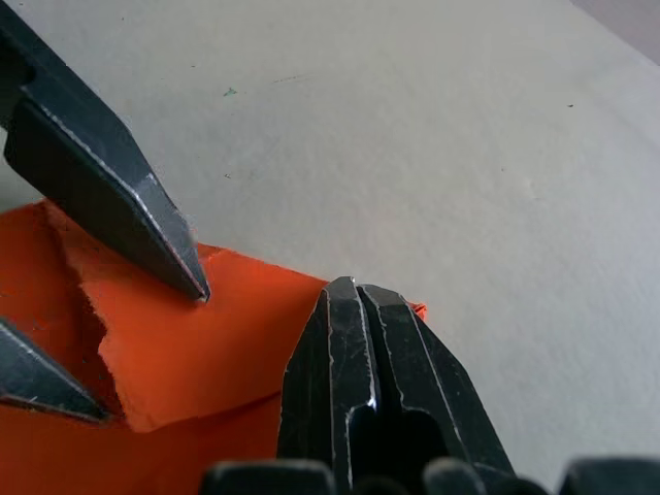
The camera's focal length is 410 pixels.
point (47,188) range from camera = 8.9 cm
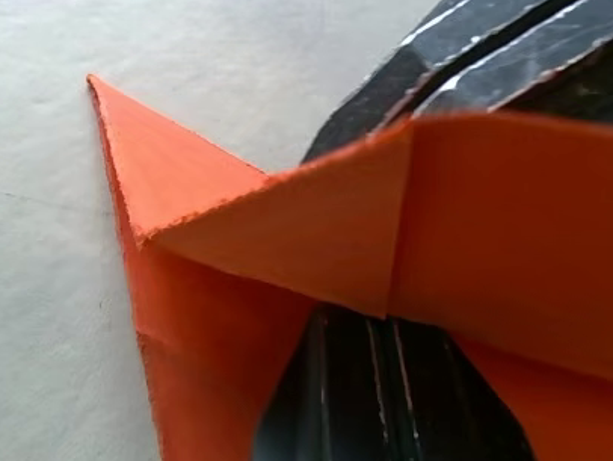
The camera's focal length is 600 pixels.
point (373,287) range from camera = 7.0 cm
